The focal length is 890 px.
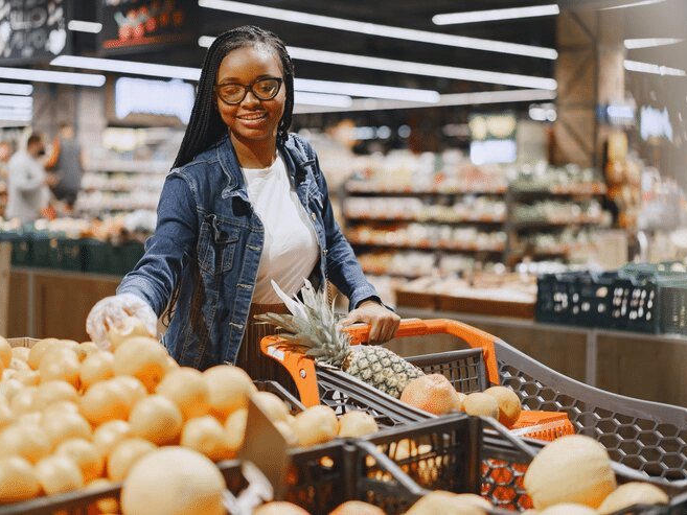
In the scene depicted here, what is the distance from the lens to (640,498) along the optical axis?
4.24 ft

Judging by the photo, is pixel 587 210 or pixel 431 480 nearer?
pixel 431 480

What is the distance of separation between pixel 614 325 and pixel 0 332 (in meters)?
3.34

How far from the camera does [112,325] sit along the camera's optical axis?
181cm

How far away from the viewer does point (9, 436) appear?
4.35 ft

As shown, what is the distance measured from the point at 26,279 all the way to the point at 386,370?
19.6 ft

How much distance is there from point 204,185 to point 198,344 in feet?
1.46

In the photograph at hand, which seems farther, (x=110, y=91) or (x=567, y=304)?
(x=110, y=91)

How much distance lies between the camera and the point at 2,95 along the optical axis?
2431 centimetres

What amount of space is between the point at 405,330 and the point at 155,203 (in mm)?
14620

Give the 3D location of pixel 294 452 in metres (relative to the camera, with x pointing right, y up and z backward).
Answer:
(-0.07, -0.29, -1.33)

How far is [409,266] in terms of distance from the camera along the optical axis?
35.2 feet

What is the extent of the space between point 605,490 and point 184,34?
548 centimetres

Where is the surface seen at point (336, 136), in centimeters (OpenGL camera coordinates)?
(-15, 247, -1822)

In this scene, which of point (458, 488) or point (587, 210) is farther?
point (587, 210)

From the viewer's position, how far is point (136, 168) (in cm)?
1743

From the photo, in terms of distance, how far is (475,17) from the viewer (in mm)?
10743

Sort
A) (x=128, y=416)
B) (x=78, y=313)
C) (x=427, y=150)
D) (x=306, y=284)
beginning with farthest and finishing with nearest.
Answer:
(x=427, y=150)
(x=78, y=313)
(x=306, y=284)
(x=128, y=416)

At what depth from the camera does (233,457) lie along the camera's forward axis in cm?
139

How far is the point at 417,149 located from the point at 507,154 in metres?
12.3

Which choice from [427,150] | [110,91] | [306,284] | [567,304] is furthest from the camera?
[427,150]

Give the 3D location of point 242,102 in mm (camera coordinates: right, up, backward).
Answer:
(-274, 418, -2413)

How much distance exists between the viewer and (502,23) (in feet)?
54.4
